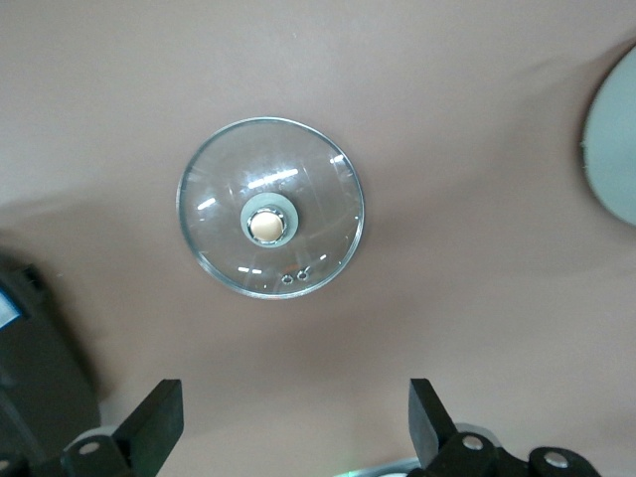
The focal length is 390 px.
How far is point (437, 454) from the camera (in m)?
0.111
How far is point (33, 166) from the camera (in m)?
0.482
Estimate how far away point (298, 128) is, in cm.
46.9
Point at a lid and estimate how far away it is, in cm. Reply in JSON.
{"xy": [270, 220], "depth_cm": 44.5}
